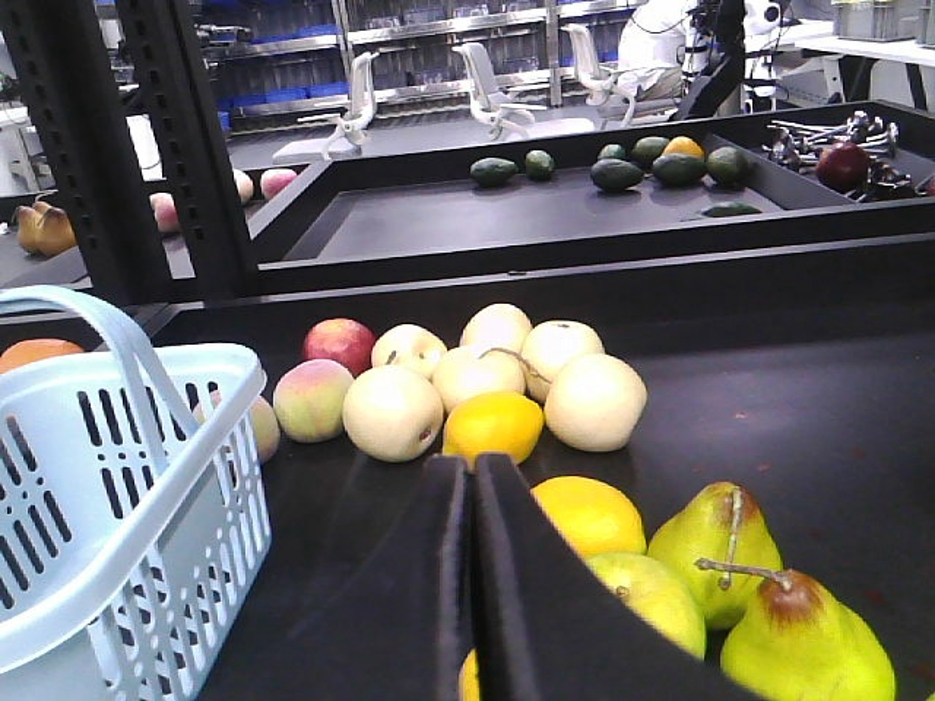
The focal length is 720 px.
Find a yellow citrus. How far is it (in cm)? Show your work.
Pixel: (494, 422)
Edges: (444, 427), (542, 427)
Size in the image = 542 - 444 = 98 px
Actual size ~ 8.0 cm
Depth = focal length * actual size / size in the image = 720 * 8.0 / 98 = 58.8 cm
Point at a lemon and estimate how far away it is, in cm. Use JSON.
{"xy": [680, 145], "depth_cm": 135.0}
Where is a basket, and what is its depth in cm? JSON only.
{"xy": [135, 522], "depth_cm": 33.1}
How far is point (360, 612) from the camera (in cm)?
7.2
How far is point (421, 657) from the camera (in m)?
0.064
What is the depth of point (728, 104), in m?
2.376
